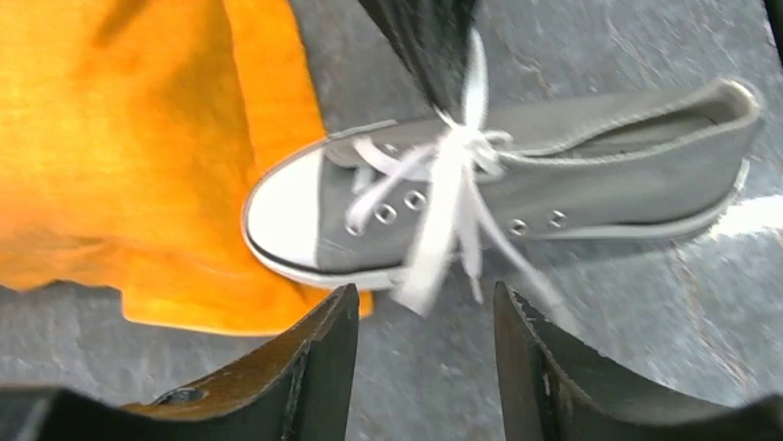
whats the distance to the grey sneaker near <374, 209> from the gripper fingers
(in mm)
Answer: ~98 mm
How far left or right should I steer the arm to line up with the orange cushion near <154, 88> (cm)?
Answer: left 14.1 cm
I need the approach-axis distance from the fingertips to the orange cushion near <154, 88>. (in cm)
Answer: ~14.7 cm
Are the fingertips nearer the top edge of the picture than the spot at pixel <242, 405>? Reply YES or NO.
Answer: YES
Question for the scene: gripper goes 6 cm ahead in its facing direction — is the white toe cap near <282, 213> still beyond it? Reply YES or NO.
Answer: YES
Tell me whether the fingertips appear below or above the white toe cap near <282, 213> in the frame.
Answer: below
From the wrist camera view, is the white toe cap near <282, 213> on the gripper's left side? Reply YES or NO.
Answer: YES
